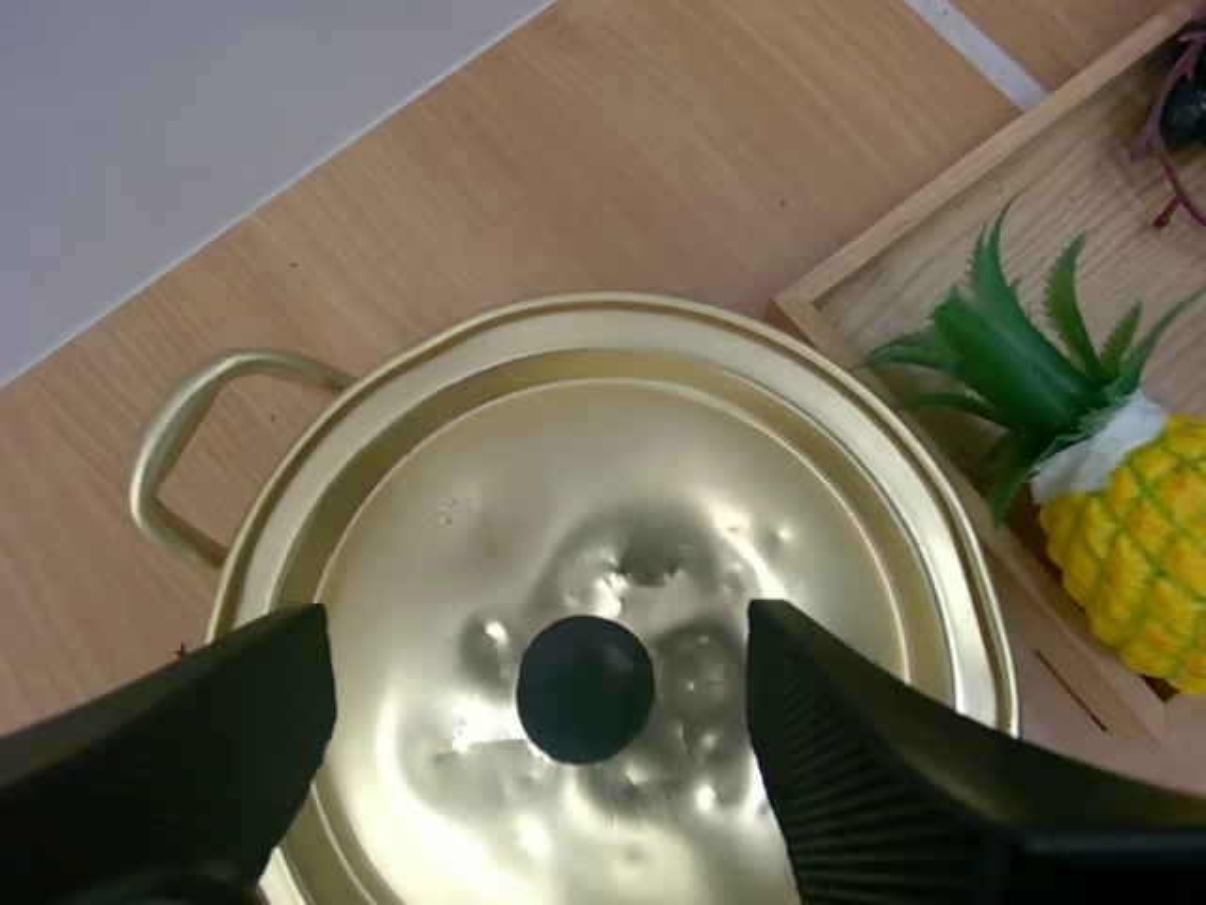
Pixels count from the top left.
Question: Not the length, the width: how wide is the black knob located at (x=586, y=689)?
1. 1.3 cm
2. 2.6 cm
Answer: 2. 2.6 cm

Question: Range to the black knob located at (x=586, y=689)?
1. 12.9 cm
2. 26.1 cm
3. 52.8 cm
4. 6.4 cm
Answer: 1. 12.9 cm

